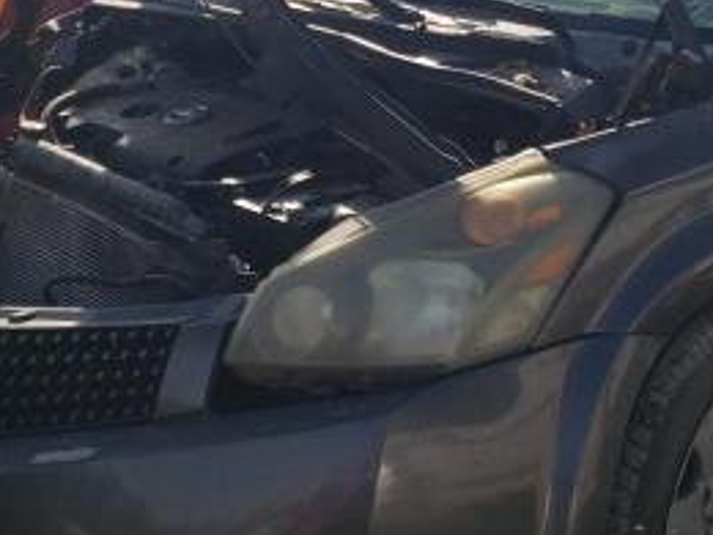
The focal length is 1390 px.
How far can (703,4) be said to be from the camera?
2.81 meters

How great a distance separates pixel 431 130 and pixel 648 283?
59 cm

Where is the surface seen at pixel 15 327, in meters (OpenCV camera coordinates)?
(-0.55, 0.09, 2.35)

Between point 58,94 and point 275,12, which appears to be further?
point 58,94

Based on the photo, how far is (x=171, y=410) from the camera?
7.25 feet

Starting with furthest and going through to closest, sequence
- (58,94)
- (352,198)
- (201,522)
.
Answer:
(58,94)
(352,198)
(201,522)

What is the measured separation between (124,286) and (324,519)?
69 centimetres

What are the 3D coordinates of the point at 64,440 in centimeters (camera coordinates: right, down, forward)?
(-44, 26, 224)

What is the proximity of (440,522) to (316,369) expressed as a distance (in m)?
0.30

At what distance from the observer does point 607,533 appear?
2.32m

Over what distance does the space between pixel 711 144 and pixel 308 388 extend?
871 mm

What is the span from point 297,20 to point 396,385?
0.95 metres

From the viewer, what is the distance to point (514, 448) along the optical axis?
218 centimetres

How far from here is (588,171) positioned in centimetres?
231

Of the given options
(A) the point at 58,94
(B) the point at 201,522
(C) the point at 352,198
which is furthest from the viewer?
(A) the point at 58,94

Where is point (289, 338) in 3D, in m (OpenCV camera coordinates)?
(-0.10, 0.11, 2.20)

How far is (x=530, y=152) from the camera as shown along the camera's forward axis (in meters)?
2.36

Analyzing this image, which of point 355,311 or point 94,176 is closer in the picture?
point 355,311

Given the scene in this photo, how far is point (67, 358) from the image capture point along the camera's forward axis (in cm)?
231

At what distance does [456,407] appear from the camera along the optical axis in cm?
215

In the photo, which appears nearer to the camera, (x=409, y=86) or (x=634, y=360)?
(x=634, y=360)

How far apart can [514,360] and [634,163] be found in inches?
17.0

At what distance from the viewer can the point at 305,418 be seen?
7.06 ft
